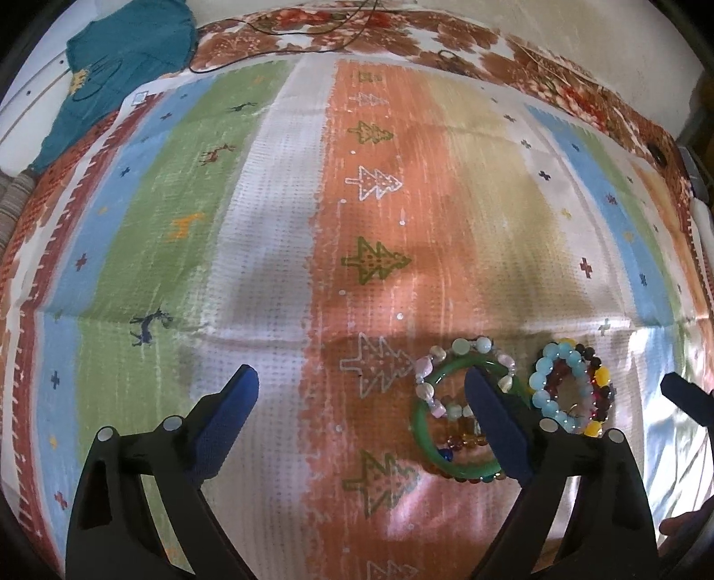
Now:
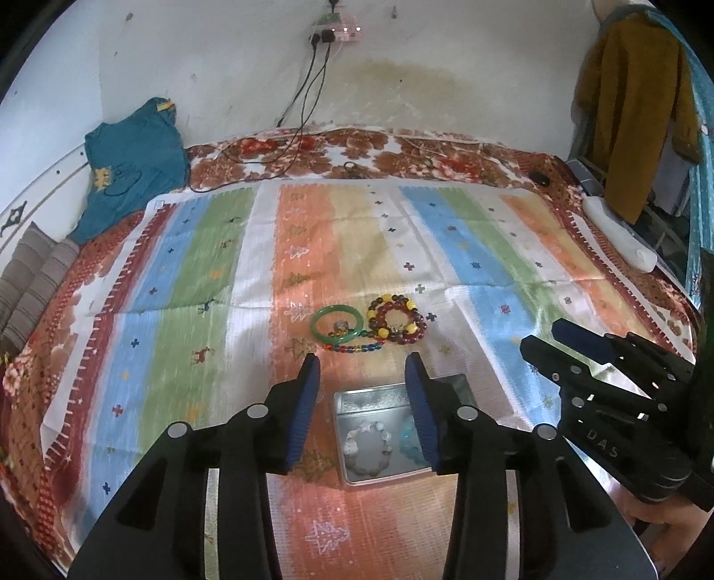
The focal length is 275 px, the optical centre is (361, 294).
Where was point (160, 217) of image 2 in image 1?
[135, 115]
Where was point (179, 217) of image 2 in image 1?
[159, 111]
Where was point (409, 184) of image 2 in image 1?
[535, 105]
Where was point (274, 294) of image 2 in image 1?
[316, 303]
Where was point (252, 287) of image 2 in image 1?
[258, 273]
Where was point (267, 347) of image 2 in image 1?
[298, 476]
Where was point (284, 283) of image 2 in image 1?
[344, 271]
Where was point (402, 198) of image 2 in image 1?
[536, 122]
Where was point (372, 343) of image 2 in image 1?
hidden
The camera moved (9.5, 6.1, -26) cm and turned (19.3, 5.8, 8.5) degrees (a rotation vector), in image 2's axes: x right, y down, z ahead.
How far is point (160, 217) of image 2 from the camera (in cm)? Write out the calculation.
In image 1: (135, 115)
Lens distortion: too large to triangulate
Depth ≈ 53.5 cm
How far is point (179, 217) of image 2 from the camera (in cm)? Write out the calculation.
In image 1: (159, 111)
Lens distortion: too large to triangulate
Depth ≈ 53.4 cm
